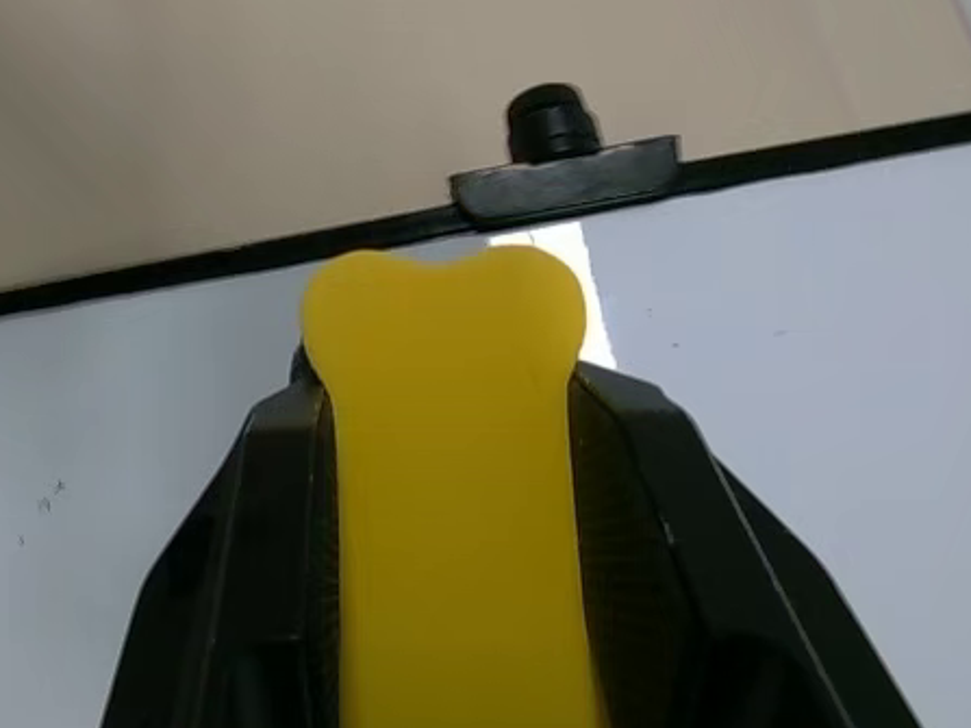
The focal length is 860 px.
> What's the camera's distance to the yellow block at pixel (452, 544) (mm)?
Roughly 86 millimeters from the viewpoint.
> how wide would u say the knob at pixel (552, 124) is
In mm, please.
That'd be about 11 millimeters.
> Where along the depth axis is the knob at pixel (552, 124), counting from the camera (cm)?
11.2 centimeters, roughly.
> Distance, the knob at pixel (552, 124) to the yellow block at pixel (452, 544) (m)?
Just about 0.057 meters.
